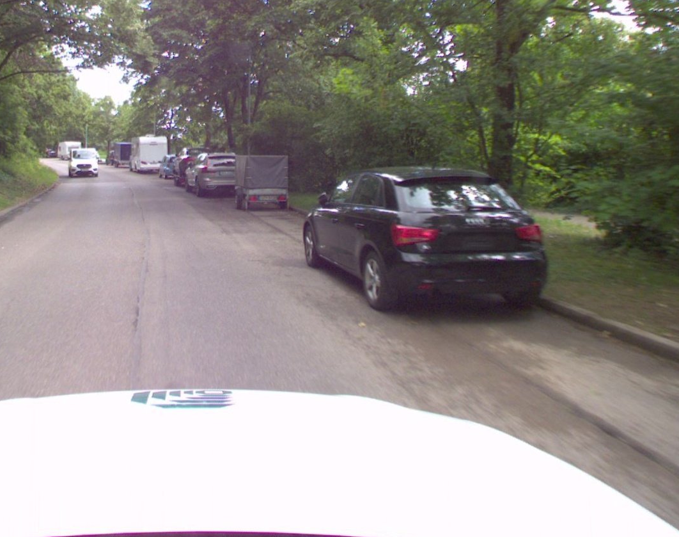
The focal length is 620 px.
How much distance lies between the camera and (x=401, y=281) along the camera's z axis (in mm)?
6405

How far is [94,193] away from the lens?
23.5 m

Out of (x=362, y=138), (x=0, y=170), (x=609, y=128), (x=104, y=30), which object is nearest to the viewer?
(x=609, y=128)

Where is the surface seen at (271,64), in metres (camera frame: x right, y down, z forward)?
(-3.10, -9.12, 27.64)

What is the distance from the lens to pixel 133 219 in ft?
47.7

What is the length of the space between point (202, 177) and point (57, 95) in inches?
873

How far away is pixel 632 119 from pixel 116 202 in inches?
594

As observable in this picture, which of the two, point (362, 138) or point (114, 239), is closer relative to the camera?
point (114, 239)

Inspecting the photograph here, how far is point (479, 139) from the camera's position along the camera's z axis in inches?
444

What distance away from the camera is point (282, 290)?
7286 millimetres

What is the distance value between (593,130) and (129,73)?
88.7 feet

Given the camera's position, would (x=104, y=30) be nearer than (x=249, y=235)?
No

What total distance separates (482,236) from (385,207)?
0.94 m

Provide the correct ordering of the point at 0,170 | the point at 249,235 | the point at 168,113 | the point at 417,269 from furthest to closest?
1. the point at 168,113
2. the point at 0,170
3. the point at 249,235
4. the point at 417,269

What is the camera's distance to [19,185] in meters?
22.0

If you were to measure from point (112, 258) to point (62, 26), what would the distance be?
48.8 ft

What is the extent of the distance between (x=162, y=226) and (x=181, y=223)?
0.79m

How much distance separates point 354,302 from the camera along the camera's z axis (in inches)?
274

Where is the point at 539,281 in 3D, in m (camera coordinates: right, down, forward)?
(1.93, 0.07, 7.34)

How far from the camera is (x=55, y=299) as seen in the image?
6361mm

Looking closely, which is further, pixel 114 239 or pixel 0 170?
pixel 0 170

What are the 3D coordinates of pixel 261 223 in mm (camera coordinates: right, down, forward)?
(-1848, -990, 14357)

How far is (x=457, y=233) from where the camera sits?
594cm
